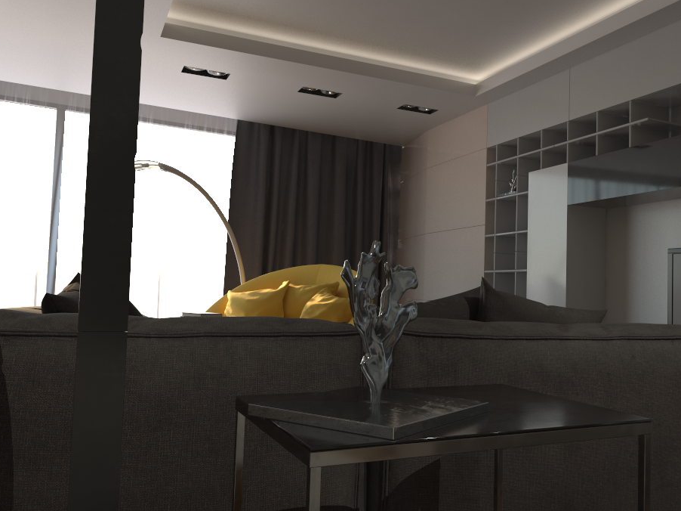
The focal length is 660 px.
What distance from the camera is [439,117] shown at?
6.48m

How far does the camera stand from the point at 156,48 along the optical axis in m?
5.08

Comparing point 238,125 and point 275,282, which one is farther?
point 238,125

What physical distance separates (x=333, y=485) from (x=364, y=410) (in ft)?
1.87

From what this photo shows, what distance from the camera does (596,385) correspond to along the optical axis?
5.41 feet

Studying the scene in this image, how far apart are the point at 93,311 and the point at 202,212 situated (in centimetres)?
630

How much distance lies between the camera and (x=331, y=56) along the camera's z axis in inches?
208

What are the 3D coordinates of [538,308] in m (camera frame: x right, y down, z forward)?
(0.61, 0.16, 1.99)

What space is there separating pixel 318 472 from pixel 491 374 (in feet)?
2.78

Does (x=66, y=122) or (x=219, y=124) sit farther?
(x=219, y=124)

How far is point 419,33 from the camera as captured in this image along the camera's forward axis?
4.90 m

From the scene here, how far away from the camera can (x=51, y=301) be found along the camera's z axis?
77.1 inches

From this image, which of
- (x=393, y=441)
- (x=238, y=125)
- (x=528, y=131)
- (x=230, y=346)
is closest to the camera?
(x=393, y=441)

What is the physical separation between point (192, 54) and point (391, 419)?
4672 millimetres

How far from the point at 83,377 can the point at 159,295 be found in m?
6.20

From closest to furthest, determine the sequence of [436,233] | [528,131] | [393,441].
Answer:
[393,441] → [528,131] → [436,233]

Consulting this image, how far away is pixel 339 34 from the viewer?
5.03 metres

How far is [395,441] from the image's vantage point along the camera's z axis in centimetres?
90

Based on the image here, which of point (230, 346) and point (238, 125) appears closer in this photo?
point (230, 346)

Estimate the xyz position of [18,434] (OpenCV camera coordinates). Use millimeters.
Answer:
(-629, 352, 1399)

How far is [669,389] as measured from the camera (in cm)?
169

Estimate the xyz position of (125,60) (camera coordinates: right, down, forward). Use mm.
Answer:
(-350, -320, 1148)

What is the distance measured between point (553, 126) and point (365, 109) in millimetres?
1986
